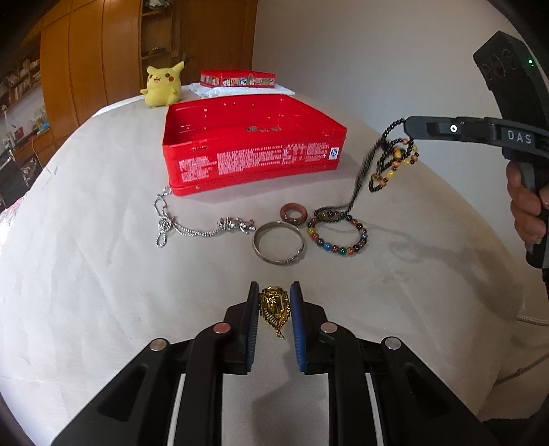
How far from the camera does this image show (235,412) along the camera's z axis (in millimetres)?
98

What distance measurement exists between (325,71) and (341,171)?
1.417m

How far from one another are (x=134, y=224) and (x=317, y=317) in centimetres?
20.9

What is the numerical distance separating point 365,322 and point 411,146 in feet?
0.474

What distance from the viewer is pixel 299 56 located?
131.5cm

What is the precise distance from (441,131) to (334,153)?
185 millimetres

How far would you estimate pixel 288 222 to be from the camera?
0.215 m

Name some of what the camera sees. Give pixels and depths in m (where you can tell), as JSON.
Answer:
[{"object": "red open tin", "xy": [254, 151], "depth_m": 0.231}, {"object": "sheet", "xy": [194, 303], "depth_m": 0.149}, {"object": "gold pendant", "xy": [273, 307], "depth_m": 0.112}, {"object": "silver bangle", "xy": [279, 243]}, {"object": "silver chain", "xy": [164, 223]}, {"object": "brown ring", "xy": [292, 213]}]

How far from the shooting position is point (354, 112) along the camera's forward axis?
1.127m

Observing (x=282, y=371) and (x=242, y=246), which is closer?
(x=282, y=371)

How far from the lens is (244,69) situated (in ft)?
6.861

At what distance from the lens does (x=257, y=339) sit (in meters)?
0.136

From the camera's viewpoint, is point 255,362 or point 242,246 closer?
point 255,362

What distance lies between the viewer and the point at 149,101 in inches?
19.41

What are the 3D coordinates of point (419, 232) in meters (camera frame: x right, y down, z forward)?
(0.190, -0.002, 0.229)

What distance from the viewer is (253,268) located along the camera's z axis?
17.7 centimetres

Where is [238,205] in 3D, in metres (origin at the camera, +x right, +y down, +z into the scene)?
(-0.040, -0.031, 0.229)

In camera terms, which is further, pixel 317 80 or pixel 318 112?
pixel 317 80
